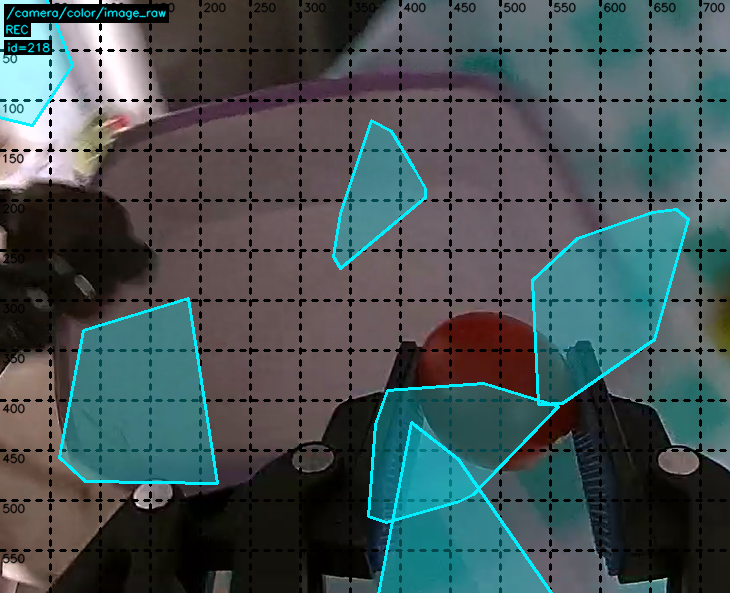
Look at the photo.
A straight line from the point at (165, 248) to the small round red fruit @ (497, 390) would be 40.0 centimetres long.
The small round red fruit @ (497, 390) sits 10.2 centimetres from the camera.
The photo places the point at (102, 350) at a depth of 32.3 centimetres.
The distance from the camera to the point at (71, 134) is 138.1 centimetres.
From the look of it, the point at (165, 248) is 44.3 centimetres from the camera.
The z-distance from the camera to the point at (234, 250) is 43.6 centimetres.
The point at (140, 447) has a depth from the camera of 32.8 centimetres.
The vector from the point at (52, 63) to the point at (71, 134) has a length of 24.8 centimetres.
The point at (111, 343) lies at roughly 33.7 centimetres from the camera.
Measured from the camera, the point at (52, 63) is 117.5 centimetres away.
